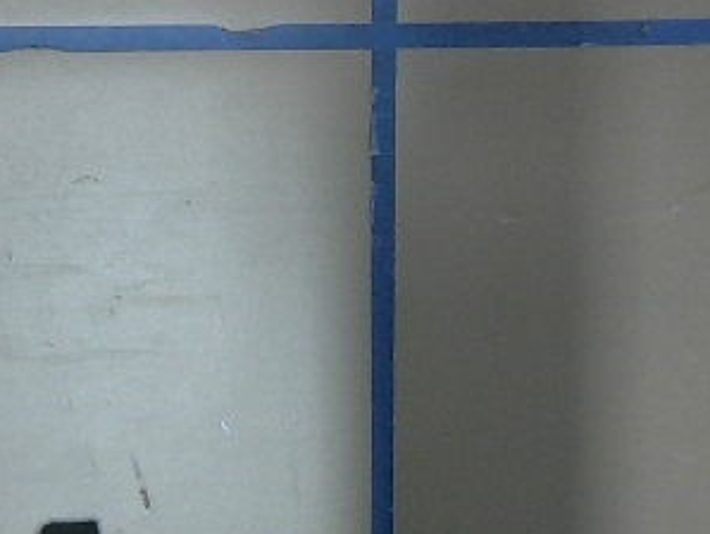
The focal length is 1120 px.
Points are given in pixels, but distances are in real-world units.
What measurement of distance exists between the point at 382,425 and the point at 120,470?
0.368 feet

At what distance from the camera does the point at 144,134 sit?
433 millimetres

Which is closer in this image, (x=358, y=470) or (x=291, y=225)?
(x=291, y=225)

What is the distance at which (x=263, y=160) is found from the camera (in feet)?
1.44

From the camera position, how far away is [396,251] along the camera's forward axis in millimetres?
449

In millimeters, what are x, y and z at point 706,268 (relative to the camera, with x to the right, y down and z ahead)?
(143, 1, 454)

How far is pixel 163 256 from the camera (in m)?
0.45

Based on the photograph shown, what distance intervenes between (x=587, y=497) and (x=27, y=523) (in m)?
0.24

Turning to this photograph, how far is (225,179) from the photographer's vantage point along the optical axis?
1.440 ft

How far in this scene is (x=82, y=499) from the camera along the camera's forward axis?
47.3 centimetres

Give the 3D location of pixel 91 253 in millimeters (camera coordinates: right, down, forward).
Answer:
(-105, -5, 445)

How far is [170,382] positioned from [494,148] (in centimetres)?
16.3

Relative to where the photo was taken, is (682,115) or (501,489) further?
(501,489)

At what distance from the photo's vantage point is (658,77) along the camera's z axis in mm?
433

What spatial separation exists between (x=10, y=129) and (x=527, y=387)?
232 mm

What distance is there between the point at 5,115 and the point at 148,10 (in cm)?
6.9

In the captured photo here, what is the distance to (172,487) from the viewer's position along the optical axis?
0.47 m

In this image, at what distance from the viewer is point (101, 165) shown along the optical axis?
1.431ft

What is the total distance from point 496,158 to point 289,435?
143 millimetres

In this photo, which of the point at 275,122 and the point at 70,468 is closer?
the point at 275,122

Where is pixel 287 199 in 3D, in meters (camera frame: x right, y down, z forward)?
(-0.027, -0.027, 0.442)
